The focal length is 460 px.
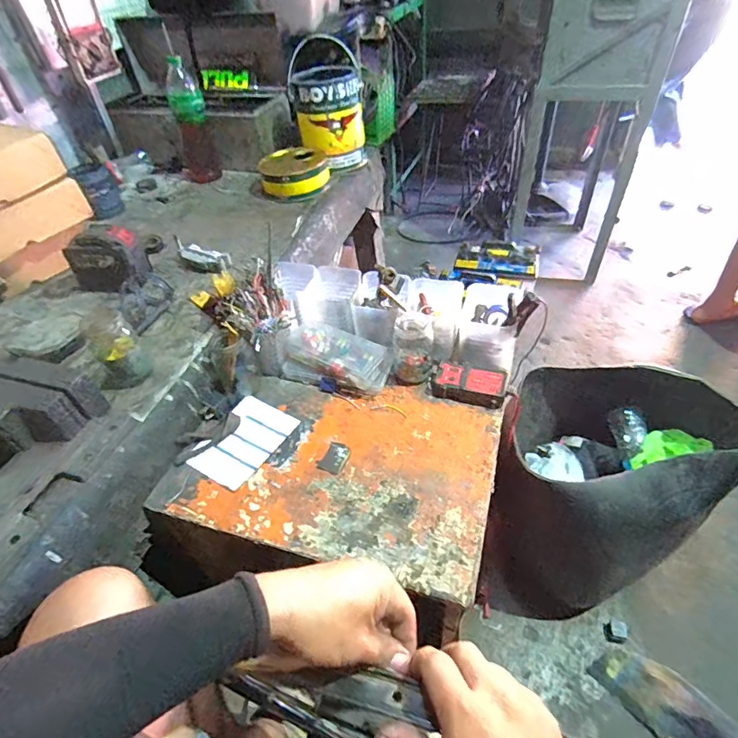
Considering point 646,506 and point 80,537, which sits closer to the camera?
point 80,537

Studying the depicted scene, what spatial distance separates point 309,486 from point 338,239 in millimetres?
682

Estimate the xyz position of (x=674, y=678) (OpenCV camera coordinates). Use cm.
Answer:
(54.0, 54.8, 81.0)

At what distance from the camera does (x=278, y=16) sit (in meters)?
1.155

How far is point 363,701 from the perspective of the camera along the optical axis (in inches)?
15.03

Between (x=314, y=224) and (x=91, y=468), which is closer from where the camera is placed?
(x=91, y=468)

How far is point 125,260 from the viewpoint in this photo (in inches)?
31.89

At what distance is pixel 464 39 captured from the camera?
216.5 centimetres

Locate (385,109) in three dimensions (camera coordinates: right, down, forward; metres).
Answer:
(0.064, -0.984, 1.740)

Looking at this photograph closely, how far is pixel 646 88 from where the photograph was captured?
1217mm

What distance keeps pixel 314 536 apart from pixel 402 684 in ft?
0.714

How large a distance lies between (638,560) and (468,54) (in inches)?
90.94

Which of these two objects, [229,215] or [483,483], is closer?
[483,483]

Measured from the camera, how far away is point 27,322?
805 mm

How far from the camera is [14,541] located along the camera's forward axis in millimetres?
500

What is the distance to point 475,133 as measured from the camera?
176.4cm

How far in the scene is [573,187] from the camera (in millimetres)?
2014

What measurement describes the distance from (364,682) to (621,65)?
1505 mm

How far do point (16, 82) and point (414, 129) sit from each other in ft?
4.979

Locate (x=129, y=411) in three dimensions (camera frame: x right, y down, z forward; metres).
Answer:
(-0.328, 0.059, 0.630)

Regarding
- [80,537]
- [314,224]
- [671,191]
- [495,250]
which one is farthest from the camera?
[671,191]

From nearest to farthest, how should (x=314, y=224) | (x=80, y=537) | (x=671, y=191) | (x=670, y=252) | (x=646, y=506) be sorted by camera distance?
1. (x=80, y=537)
2. (x=646, y=506)
3. (x=314, y=224)
4. (x=670, y=252)
5. (x=671, y=191)

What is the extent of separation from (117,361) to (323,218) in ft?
1.856
